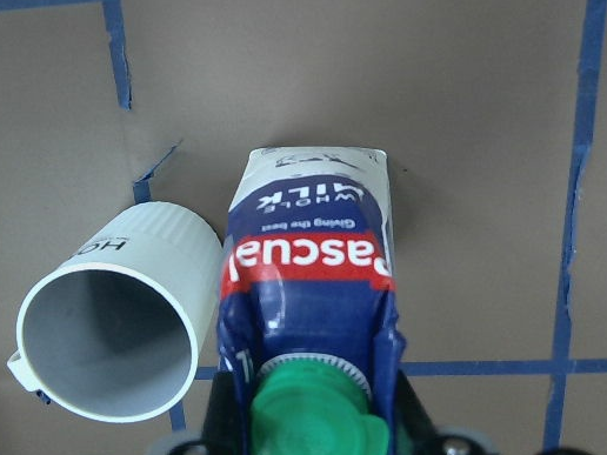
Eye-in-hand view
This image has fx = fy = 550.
Prompt: To tow the cup over to the green cap at [317, 437], which way should the robot drag it, right or left?
Response: right

Prompt: To avoid crossing, the arm entering from the image's right edge should take which object, the cup or the green cap at [317, 437]?
Response: the green cap

Prompt: If the green cap at [317, 437] is ranked as more distant from the camera than the cup, is that ranking wrong or correct?
Response: wrong

